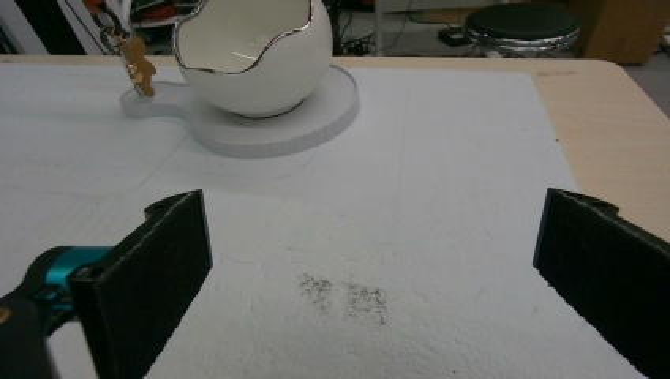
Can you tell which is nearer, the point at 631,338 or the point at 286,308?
the point at 631,338

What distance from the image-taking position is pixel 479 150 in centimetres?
27.4

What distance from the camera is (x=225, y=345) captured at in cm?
17.6

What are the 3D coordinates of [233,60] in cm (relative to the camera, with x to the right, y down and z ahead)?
(-9.8, -12.4, 33.2)

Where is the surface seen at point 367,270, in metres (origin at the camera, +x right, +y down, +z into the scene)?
(0.019, 0.048, 0.201)

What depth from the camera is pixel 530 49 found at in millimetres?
944

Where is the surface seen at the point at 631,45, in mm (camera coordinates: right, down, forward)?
(1373, -667, 1581)

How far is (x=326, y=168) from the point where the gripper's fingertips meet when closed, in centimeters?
16.4

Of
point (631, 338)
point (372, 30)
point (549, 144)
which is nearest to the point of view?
point (631, 338)

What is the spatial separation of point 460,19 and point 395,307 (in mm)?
2469

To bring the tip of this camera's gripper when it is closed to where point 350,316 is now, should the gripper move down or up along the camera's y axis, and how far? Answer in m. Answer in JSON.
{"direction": "down", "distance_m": 0.061}

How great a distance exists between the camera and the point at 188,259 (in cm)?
8.1

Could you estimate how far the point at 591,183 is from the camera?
257 millimetres

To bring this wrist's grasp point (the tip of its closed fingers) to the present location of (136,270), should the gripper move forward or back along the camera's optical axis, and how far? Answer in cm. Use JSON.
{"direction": "back", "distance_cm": 4.9}

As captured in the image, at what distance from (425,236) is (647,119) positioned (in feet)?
0.885

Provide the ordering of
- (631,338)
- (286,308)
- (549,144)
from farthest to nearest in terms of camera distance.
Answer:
(549,144)
(286,308)
(631,338)

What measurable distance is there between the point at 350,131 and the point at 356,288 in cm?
15.7

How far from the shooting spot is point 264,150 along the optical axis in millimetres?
285

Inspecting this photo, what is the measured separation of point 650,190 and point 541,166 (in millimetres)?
78

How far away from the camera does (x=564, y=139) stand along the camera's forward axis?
0.991 feet

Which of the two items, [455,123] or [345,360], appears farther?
[455,123]

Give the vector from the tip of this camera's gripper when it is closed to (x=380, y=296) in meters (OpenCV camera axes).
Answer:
(0.016, 0.052, 0.077)

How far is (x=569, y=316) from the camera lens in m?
0.172

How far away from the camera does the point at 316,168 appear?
0.275m

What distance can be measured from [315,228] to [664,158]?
0.285 m

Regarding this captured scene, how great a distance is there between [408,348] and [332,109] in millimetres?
211

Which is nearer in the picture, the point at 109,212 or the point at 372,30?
the point at 109,212
